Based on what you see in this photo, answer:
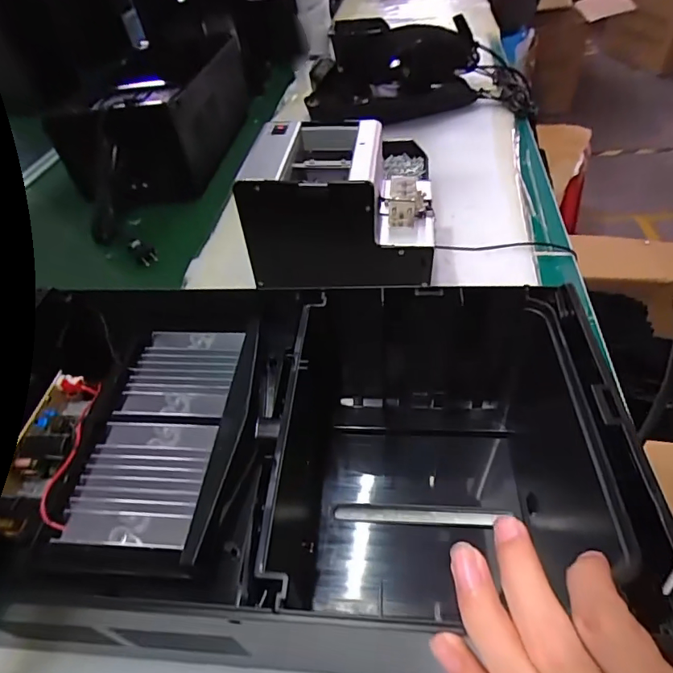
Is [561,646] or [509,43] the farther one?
[509,43]

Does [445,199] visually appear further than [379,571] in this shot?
Yes

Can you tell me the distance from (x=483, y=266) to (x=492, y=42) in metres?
0.813

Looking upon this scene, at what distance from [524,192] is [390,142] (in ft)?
0.646

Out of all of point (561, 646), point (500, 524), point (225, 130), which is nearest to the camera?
point (561, 646)

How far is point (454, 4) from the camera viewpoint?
4.601 ft

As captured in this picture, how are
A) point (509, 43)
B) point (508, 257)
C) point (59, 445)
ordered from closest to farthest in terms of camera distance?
1. point (59, 445)
2. point (508, 257)
3. point (509, 43)

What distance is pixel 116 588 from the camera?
231 mm

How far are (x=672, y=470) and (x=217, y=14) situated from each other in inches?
45.97

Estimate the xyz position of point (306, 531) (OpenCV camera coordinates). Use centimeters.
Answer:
(-2.1, 13.6, 32.6)

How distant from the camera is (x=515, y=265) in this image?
1.714 feet

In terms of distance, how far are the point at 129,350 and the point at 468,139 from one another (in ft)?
2.077

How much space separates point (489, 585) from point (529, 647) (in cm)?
2.1

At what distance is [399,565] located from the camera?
0.998 feet

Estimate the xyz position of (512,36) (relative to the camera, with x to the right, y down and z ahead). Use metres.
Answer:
(0.741, -1.263, 1.968)

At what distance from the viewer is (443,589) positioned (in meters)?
0.290

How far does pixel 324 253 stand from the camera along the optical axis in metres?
0.449

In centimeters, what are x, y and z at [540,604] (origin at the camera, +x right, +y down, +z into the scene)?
(7.0, 9.2, 16.1)

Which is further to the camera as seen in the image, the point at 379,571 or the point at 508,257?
the point at 508,257

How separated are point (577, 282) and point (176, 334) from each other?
0.409 meters

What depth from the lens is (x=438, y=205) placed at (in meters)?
0.595

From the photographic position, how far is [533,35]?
209.6 centimetres

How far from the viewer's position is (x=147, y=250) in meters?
0.602
